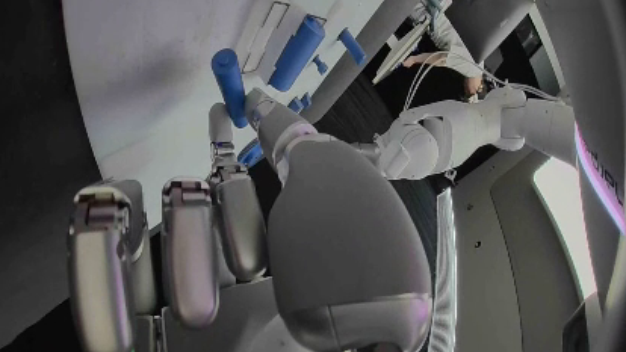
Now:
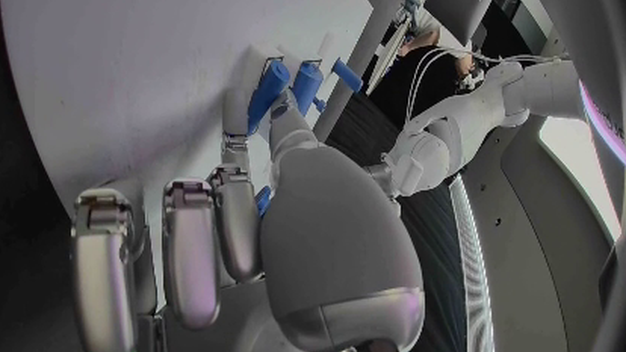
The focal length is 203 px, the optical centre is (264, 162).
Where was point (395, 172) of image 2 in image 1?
[383, 154]
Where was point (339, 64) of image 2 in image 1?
[347, 34]
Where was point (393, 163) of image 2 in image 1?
[383, 146]
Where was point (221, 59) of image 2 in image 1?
out of view
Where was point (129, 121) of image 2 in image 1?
[145, 25]
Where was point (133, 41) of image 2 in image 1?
out of view
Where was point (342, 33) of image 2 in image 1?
[353, 6]
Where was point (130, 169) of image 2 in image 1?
[138, 71]
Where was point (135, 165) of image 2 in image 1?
[143, 68]
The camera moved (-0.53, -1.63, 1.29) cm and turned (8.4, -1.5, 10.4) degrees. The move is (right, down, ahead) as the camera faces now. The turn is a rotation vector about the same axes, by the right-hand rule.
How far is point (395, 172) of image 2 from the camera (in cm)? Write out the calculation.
Same point in image 1: (383, 154)
Lens distortion: too large to triangulate
Estimated depth ≈ 32.6 cm
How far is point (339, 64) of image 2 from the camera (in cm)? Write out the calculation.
Same point in image 1: (347, 34)
Lens distortion: too large to triangulate
Estimated depth ≈ 23.9 cm
